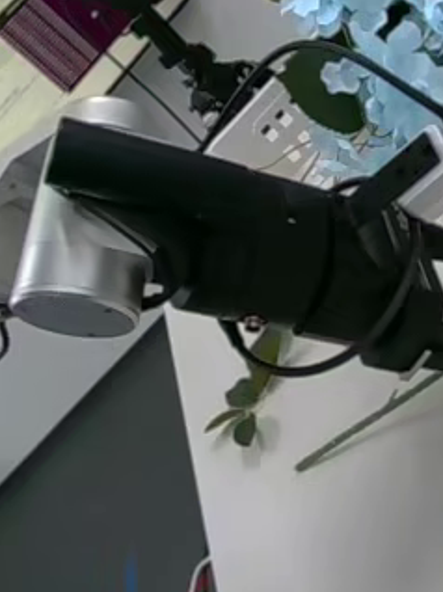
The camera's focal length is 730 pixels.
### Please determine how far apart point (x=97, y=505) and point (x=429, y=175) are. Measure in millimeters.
The distance is about 2220 millimeters.

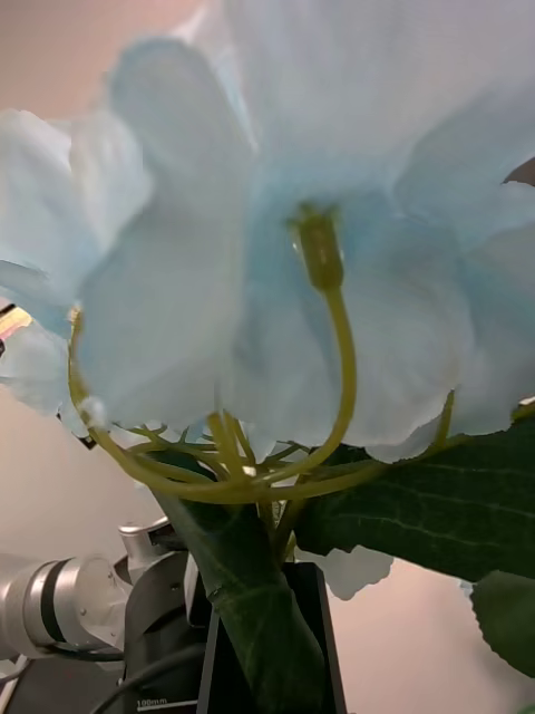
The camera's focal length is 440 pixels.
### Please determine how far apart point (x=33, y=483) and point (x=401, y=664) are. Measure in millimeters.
The distance is about 2507 millimeters.

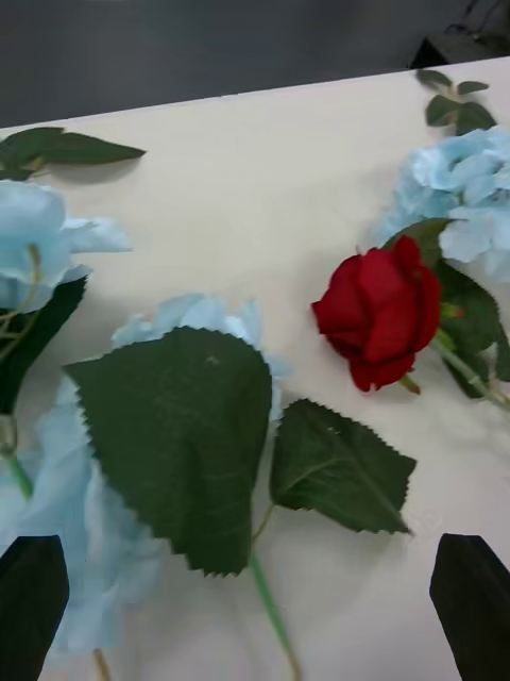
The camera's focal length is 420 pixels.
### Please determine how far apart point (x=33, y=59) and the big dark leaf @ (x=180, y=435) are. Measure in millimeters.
The distance is about 1931 millimeters.

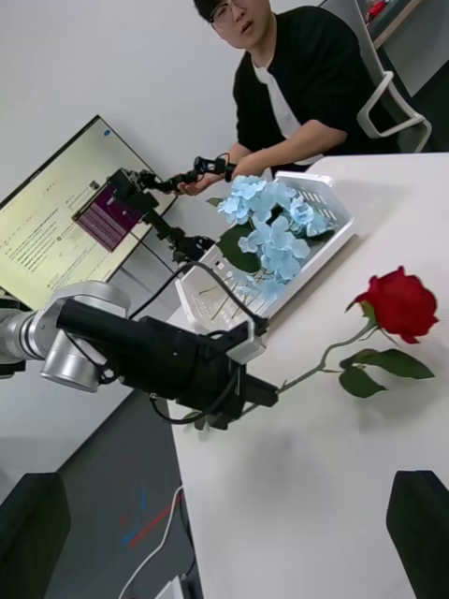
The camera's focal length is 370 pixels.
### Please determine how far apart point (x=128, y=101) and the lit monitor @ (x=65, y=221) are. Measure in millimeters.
The distance is about 818 millimeters.

